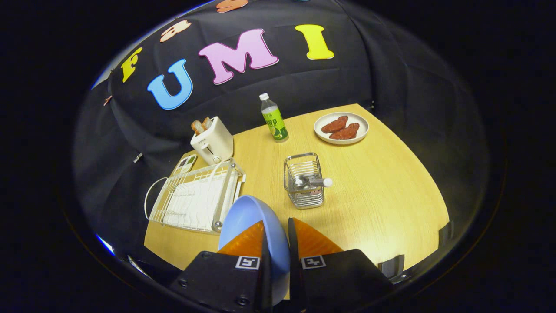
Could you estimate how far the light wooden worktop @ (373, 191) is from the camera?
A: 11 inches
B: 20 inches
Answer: A
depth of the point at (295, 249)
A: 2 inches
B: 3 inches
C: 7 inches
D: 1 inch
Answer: B
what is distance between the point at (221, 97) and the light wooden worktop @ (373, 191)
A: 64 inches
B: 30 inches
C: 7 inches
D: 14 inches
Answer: B
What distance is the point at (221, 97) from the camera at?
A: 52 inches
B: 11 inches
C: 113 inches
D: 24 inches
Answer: D
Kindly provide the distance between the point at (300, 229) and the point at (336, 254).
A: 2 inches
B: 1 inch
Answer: A
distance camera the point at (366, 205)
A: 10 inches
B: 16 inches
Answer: A
